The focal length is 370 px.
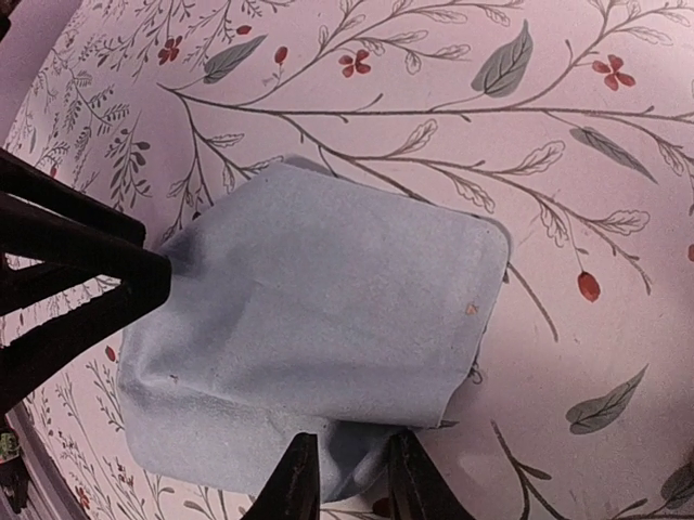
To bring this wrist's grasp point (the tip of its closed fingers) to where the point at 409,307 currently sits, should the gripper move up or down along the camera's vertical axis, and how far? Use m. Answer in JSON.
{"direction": "up", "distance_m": 0.039}

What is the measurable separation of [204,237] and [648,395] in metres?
0.147

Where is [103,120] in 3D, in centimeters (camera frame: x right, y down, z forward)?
(-13.8, -7.7, 16.7)

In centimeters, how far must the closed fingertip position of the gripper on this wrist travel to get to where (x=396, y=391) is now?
2.0

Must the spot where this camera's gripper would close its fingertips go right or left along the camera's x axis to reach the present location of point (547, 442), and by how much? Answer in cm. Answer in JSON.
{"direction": "right", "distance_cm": 5.2}

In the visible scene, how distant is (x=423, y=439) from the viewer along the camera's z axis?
93mm

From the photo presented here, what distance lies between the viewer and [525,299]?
0.090 m

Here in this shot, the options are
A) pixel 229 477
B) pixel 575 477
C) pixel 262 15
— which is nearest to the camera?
pixel 575 477

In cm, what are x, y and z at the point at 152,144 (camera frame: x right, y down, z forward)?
(-8.9, -5.1, 14.6)

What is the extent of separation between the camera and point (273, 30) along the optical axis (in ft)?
0.430

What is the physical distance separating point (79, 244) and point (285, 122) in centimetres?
7.8

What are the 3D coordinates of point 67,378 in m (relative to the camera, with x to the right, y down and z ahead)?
(-0.152, 0.065, 0.153)

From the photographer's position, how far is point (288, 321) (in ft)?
0.354

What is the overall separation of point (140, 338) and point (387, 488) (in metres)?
0.111

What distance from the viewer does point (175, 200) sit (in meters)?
0.135

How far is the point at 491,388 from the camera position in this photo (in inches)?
3.52

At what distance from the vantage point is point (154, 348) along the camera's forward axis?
0.407ft

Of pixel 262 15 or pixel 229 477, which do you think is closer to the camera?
pixel 229 477

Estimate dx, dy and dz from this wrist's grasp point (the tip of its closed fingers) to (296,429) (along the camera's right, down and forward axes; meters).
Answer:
(-0.017, 0.000, 0.011)

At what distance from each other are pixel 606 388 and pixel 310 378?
83 mm

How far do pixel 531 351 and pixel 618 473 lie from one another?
0.048 meters

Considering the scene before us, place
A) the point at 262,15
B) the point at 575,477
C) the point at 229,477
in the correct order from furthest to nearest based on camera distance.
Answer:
the point at 262,15
the point at 229,477
the point at 575,477

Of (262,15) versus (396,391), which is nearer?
(396,391)

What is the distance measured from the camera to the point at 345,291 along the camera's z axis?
0.343ft

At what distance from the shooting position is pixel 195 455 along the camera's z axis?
0.116 m

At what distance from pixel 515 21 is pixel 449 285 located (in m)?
0.092

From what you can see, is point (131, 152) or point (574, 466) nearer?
point (574, 466)
